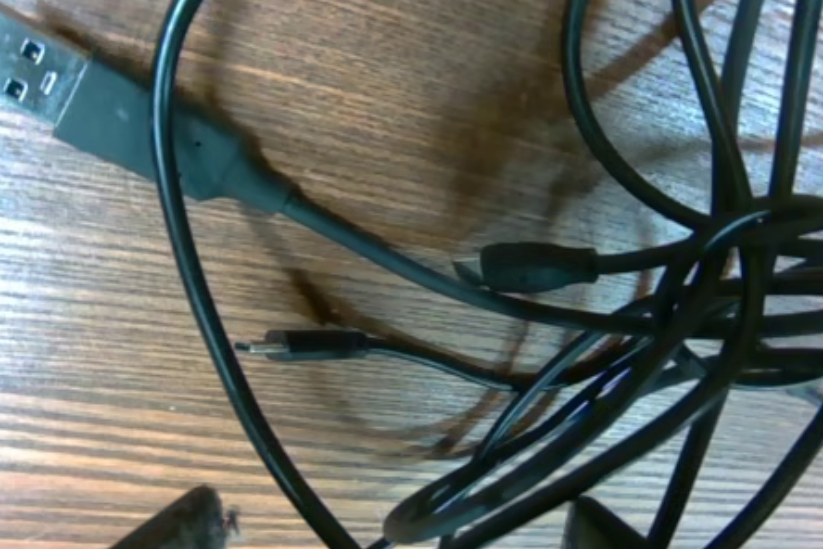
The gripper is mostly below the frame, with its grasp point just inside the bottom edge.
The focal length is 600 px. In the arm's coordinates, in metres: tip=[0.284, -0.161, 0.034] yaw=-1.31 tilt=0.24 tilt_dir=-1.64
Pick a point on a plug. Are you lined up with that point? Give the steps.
Plug: at (514, 268)
Going straight down, the gripper lands at: (352, 363)
Gap right in the picture ≈ 0.035 m
Gap up in the picture ≈ 0.021 m
Picture right, in the arm's axes = (cos(yaw), sin(yaw)) = (cos(-1.31), sin(-1.31)) = (0.258, -0.966)
Picture up, in the arm's axes = (-sin(yaw), cos(yaw)) = (0.966, 0.258)
Move = gap right × picture right + gap up × picture up = 0.035 × (0.258, -0.966) + 0.021 × (0.966, 0.258) = (0.029, -0.028) m
New position = tip + move = (0.284, -0.161) + (0.029, -0.028) = (0.313, -0.189) m
Length of the move = √(0.029² + (-0.028)²) = 0.040 m
Lined up (within 0.02 m)? 0.040 ≥ 0.02, so no
